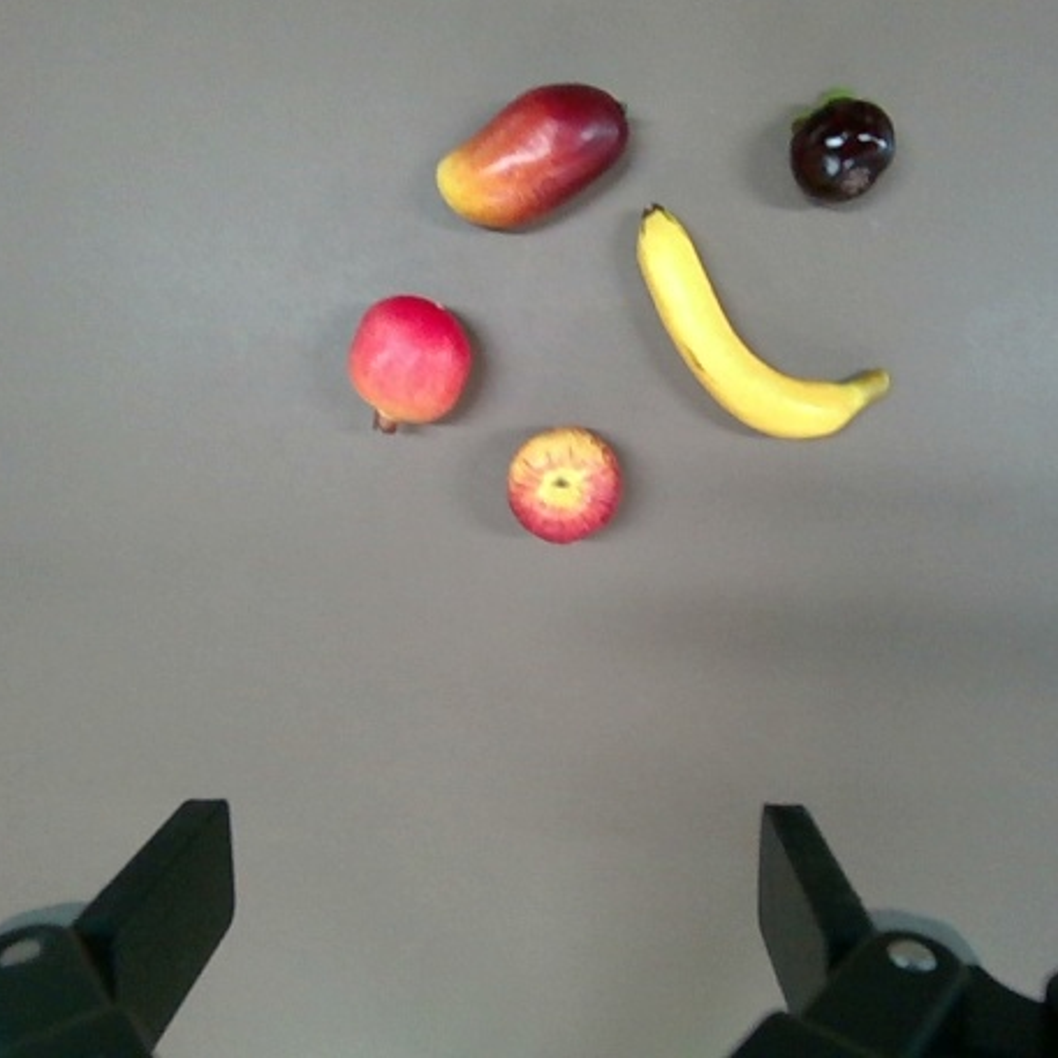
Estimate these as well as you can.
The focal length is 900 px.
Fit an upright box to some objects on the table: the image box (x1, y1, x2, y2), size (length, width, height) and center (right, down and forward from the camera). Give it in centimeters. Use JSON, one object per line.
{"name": "yellow banana", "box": [637, 204, 889, 440], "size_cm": [18.9, 7.7, 3.8], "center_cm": [13.5, -12.0, 57.2]}

